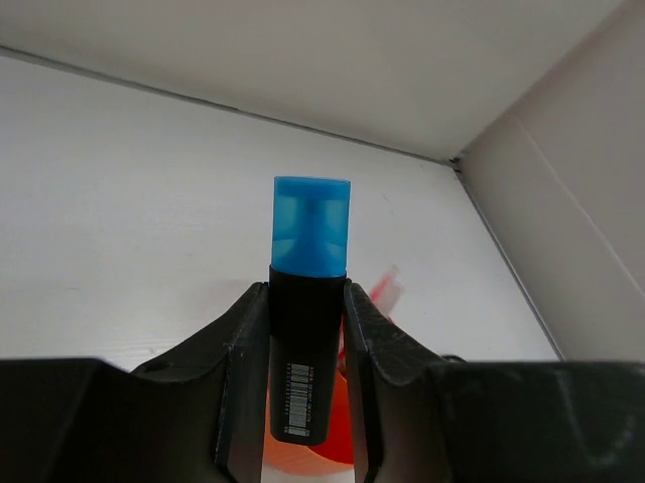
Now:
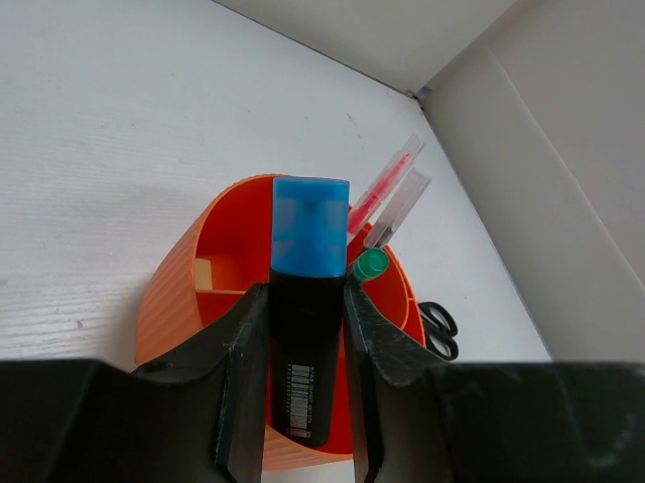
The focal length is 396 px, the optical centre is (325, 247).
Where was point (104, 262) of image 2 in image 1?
hidden
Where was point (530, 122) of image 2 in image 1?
[557, 182]
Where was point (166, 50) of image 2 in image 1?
[242, 173]
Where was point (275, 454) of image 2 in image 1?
[307, 459]
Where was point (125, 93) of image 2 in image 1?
[216, 212]
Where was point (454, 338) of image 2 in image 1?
hidden
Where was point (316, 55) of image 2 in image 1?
[357, 146]
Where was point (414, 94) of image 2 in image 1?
[452, 158]
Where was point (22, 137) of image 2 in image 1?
[160, 256]
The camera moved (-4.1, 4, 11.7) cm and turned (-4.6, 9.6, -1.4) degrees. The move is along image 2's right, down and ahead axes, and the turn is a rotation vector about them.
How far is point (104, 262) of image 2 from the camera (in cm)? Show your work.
Same point in image 1: hidden, so can't triangulate
Depth by eye ≈ 22.9 cm
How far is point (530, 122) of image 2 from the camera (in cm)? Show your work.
Same point in image 1: (557, 182)
Lens distortion: small
Without the rotation = (557, 182) rotated by (4.6, -9.6, 1.4) degrees = (480, 160)
Parallax in x = 480 - 530 = -50 px
Pixels from centre = 480 - 325 = 155 px
Depth = (focal length · move right - pixels from centre · move ahead) / parallax = (396 · (-4.1) - 155 · 11.7) / (-50) = (-1623.6 - 1813.5) / (-50) = -3437.1 / (-50) = 68.7 cm
